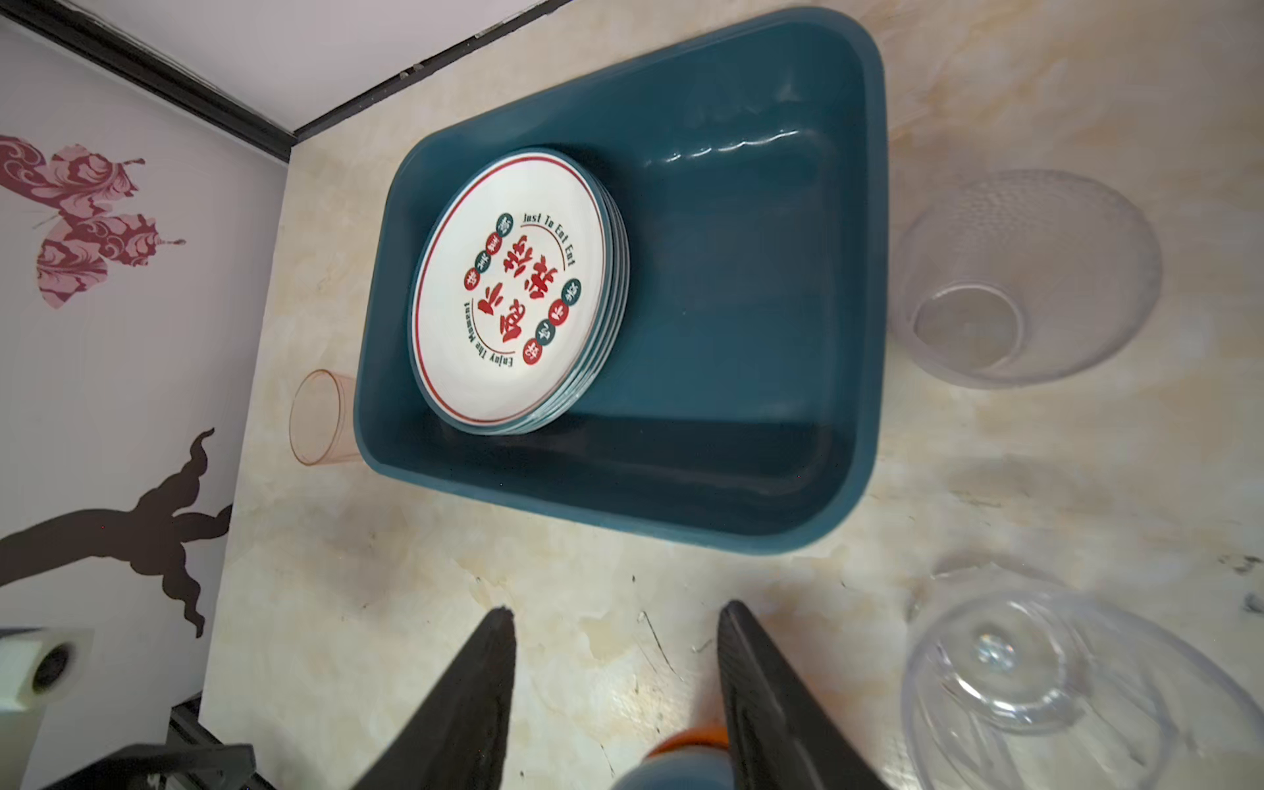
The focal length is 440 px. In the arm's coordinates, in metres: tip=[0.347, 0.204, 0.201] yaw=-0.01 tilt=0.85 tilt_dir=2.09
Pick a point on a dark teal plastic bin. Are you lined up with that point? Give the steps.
Dark teal plastic bin: pixel (738, 357)
Where the gripper would land, going straight down: (743, 557)
Offset right in the picture ≈ -0.011 m
Offset up in the picture ≈ 0.101 m
Picture right, in the arm's axes = (cos(yaw), sin(yaw)) = (cos(-0.01), sin(-0.01)) = (1.000, -0.010)
Picture up, in the arm's axes = (-sin(yaw), cos(yaw)) = (0.010, 1.000)
Move = offset right × picture right + offset up × picture up = -0.011 × (1.000, -0.010) + 0.101 × (0.010, 1.000) = (-0.010, 0.101) m
Goal = tip + move = (0.347, 0.204) + (-0.010, 0.101) = (0.337, 0.305) m
Distance to move = √((-0.010)² + 0.101²) = 0.101 m
Lined up (within 0.02 m)? 0.101 ≥ 0.02, so no
